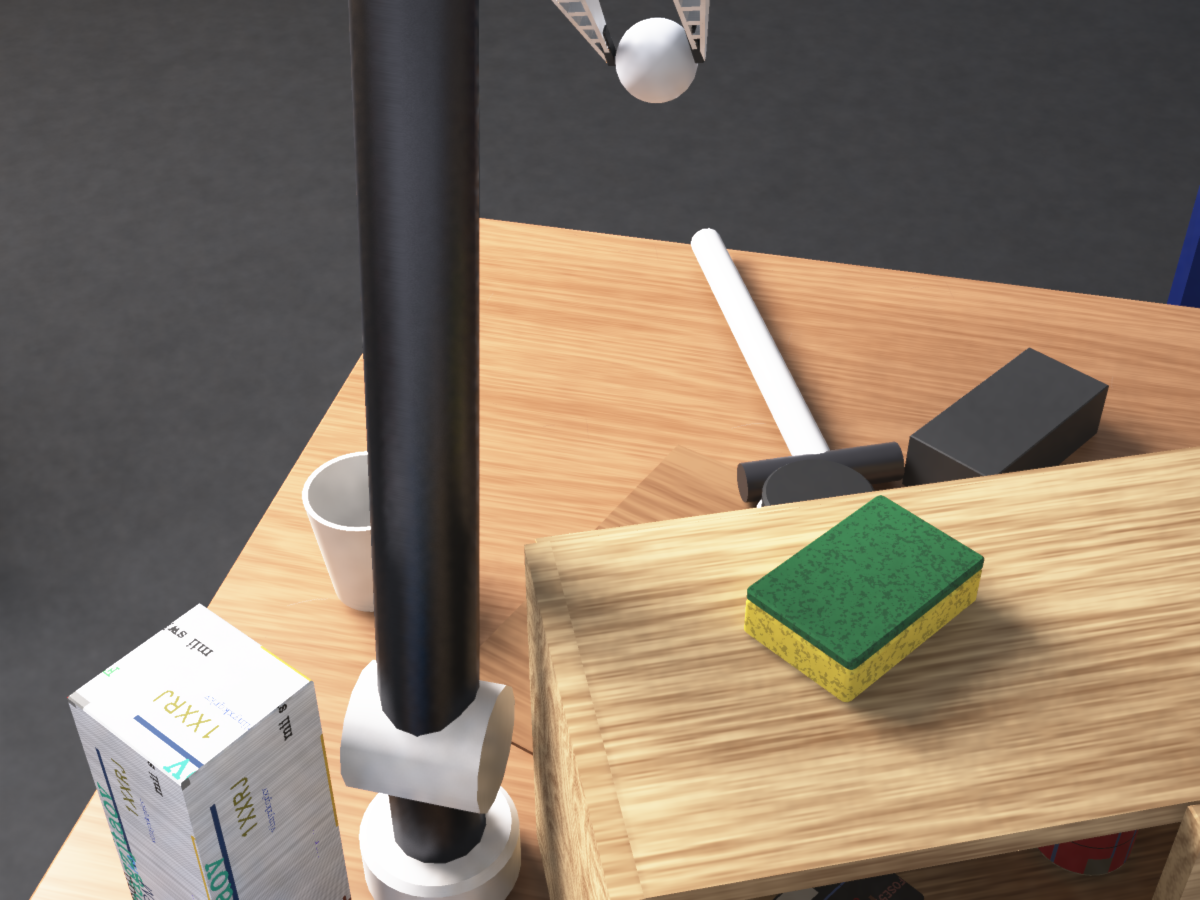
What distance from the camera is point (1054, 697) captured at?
634 mm

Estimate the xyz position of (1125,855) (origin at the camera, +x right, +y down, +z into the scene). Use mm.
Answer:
(270, 209, 798)

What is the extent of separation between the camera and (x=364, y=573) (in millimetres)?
945

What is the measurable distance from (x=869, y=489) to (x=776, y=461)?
15.3cm

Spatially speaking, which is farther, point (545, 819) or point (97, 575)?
point (97, 575)

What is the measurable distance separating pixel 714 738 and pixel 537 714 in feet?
0.489

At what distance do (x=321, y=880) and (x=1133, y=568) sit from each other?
0.398m

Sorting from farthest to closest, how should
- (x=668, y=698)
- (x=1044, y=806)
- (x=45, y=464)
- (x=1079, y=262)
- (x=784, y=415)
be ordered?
(x=1079, y=262)
(x=45, y=464)
(x=784, y=415)
(x=668, y=698)
(x=1044, y=806)

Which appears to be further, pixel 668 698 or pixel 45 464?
pixel 45 464

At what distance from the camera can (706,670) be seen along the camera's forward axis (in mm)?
646

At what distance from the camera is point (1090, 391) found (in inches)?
42.38

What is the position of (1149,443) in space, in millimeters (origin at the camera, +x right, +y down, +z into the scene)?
(390, -5, 1102)

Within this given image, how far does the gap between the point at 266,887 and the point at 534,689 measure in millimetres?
151

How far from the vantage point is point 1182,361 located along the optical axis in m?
1.178

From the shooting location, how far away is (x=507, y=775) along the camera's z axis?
2.867 ft

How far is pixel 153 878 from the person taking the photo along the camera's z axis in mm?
700

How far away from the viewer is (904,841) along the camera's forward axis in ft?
1.900

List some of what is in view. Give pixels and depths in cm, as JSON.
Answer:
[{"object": "hammer", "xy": [779, 384], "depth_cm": 111.0}, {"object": "ball", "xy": [655, 61], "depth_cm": 104.2}]
